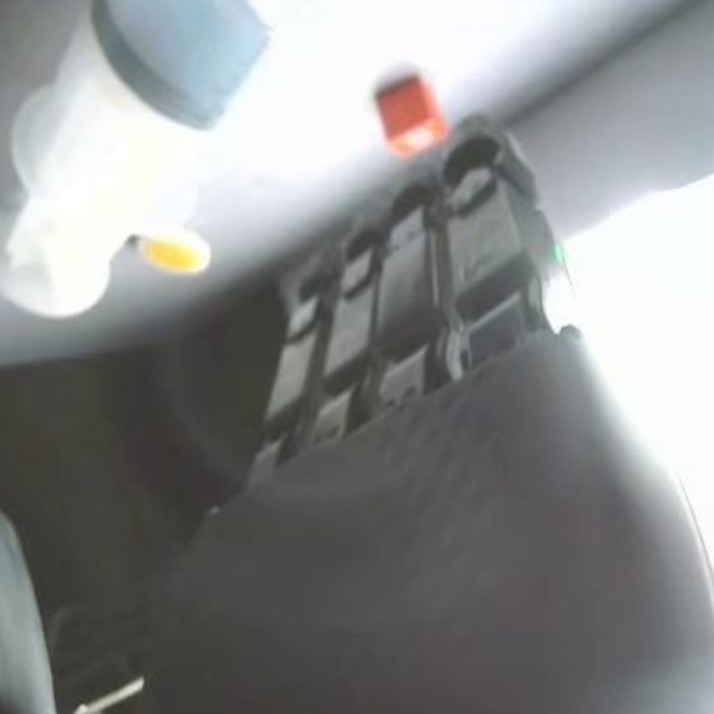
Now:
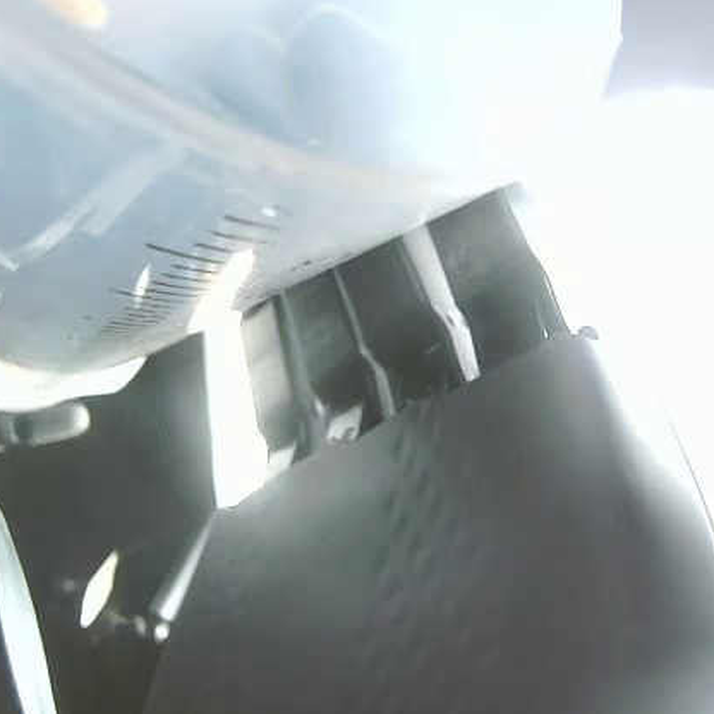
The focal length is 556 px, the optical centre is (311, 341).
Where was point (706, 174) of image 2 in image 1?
[701, 248]
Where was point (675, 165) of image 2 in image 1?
[672, 248]
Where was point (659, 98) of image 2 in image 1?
[637, 202]
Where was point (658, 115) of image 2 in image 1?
[641, 215]
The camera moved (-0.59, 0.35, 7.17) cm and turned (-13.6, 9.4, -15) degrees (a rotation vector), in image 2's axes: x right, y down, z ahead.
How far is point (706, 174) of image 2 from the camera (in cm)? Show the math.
Match in image 1: (701, 248)
Lens distortion: small
Without the rotation = (701, 248) rotated by (13.6, -9.4, 15) degrees = (619, 213)
Parallax in x = 619 − 706 = -87 px
Pixels from centre = 619 − 311 = 308 px
Depth = (focal length × move right − pixels from centre × move ahead) ÷ parallax = (556 × (-0.59) − 308 × 7.17) ÷ (-87) = (-328.04 − 2208.36) ÷ (-87) = -2536.4 ÷ (-87) = 29.2 cm
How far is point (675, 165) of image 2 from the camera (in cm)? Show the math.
Match in image 1: (672, 248)
Lens distortion: small
Without the rotation = (672, 248) rotated by (13.6, -9.4, 15) degrees = (595, 205)
Parallax in x = 595 − 675 = -80 px
Pixels from centre = 595 − 311 = 284 px
Depth = (focal length × move right − pixels from centre × move ahead) ÷ parallax = (556 × (-0.59) − 284 × 7.17) ÷ (-80) = (-328.04 − 2036.28) ÷ (-80) = -2364.32 ÷ (-80) = 29.6 cm
